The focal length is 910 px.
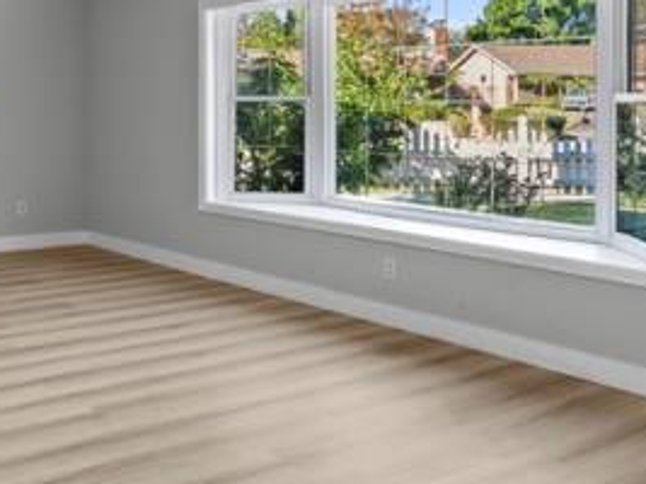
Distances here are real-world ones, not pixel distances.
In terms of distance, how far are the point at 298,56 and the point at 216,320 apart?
1.87 m

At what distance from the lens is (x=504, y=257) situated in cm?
474

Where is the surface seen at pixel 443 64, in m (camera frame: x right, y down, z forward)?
(0.65, -1.02, 5.36)

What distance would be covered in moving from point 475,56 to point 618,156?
37.6 inches

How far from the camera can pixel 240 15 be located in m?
6.24

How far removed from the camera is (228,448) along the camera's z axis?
3.43 m

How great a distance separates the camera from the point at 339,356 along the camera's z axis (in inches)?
183

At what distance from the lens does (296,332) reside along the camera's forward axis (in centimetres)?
507

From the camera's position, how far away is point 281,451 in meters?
3.45

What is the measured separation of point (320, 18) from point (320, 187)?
1088 millimetres

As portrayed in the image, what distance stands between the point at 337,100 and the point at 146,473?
329cm

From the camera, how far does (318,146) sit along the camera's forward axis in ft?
19.8

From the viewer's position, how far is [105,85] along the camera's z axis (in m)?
7.23

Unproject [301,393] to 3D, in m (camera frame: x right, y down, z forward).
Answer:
(-0.12, 0.62, 4.10)

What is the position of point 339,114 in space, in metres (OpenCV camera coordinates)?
(0.08, -0.82, 5.94)

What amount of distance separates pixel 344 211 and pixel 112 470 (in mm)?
2935

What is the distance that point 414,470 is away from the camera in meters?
3.38
